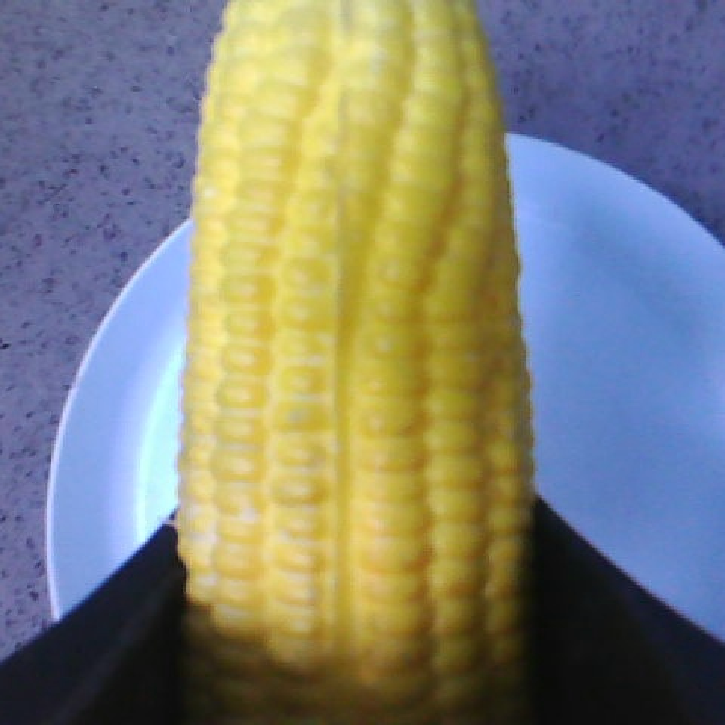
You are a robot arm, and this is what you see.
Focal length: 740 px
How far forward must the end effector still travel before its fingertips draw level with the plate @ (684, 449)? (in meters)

0.061

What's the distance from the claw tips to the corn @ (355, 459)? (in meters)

0.044

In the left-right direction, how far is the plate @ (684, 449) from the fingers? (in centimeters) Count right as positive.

7.7

